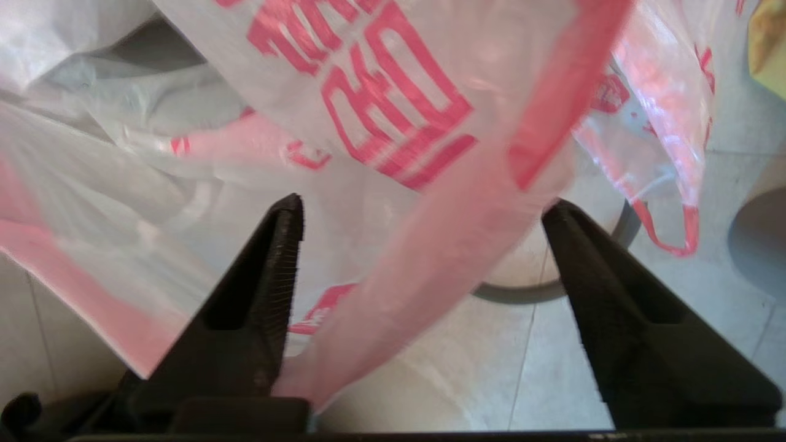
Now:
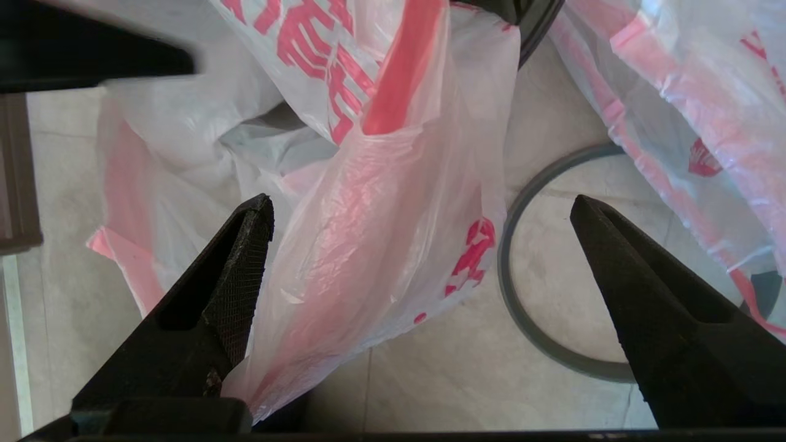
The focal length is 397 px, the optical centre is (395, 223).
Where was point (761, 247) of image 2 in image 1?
[658, 177]
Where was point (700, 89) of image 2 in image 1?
[626, 27]
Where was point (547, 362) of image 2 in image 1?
[464, 297]
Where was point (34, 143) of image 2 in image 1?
out of view
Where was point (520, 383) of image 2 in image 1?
[440, 321]
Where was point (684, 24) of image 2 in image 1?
out of view
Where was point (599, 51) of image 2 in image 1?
out of view
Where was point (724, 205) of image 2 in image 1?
[626, 141]
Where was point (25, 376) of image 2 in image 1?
out of view
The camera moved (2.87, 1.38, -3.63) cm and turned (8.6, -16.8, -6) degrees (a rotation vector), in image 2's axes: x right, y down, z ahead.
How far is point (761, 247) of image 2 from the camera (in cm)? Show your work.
Match in image 1: (658, 177)
Lens distortion: small
With the camera's turn undone = (658, 177) rotated by (-8.6, 16.8, 6) degrees = (874, 276)
Shift in x = 874 - 761 = 113 px
Pixels from centre = 874 - 395 = 479 px
Depth = (focal length * move right - pixels from centre * move ahead) / shift = (397 * 2.87 - 479 * (-3.63)) / 113 = (1139.39 - (-1738.77)) / 113 = 2878.16 / 113 = 25.5 cm
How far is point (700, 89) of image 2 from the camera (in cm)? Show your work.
Match in image 1: (626, 27)
Lens distortion: small
With the camera's turn undone = (626, 27) rotated by (-8.6, 16.8, 6) degrees = (818, 92)
Shift in x = 818 - 700 = 118 px
Pixels from centre = 818 - 395 = 423 px
Depth = (focal length * move right - pixels from centre * move ahead) / shift = (397 * 2.87 - 423 * (-3.63)) / 118 = (1139.39 - (-1535.49)) / 118 = 2674.88 / 118 = 22.7 cm
